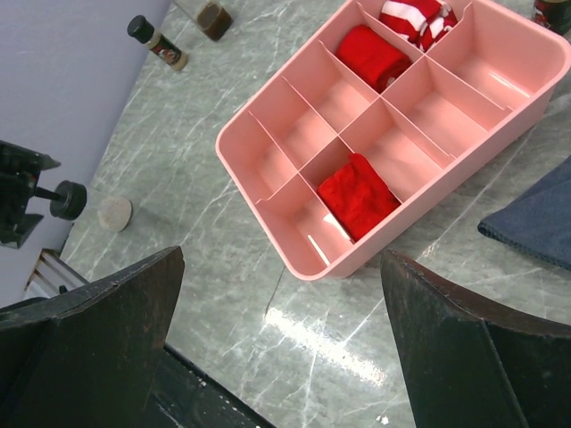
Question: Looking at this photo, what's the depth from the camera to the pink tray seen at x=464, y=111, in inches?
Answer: Approx. 15.0 in

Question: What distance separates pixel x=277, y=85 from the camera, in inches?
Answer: Approx. 17.0 in

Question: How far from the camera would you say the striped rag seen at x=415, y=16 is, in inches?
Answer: Approx. 15.1 in

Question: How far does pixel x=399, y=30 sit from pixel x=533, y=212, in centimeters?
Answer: Approx. 24.6 cm

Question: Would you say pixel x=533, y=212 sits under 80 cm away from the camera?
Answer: Yes

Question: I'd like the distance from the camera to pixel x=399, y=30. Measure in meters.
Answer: Approx. 0.400 m

